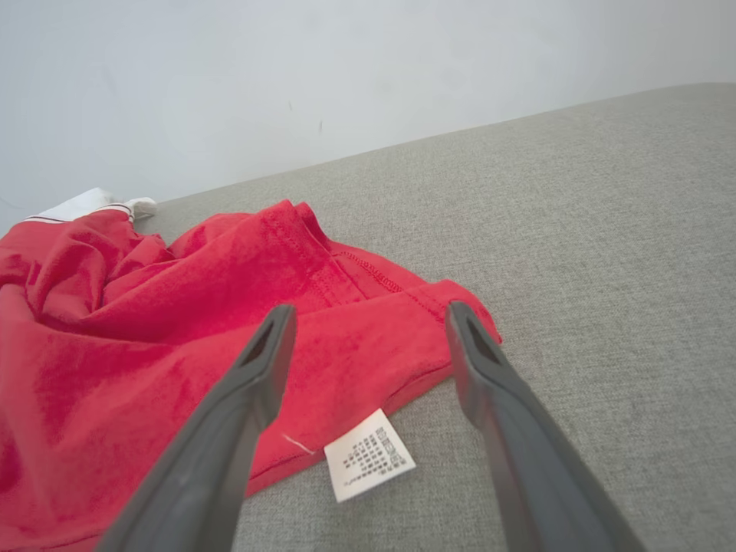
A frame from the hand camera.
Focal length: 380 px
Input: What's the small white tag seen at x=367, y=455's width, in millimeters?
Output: 29 millimeters
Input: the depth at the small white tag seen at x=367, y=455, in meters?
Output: 0.136 meters
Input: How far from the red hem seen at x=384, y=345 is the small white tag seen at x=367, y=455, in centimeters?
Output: 4.7 centimeters
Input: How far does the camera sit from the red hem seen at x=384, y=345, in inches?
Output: 6.5 inches
